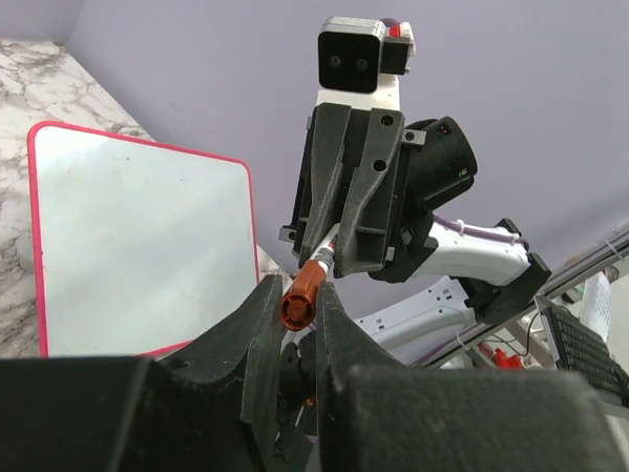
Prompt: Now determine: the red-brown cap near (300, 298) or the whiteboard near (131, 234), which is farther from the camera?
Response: The whiteboard.

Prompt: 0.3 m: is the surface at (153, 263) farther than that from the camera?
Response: Yes.

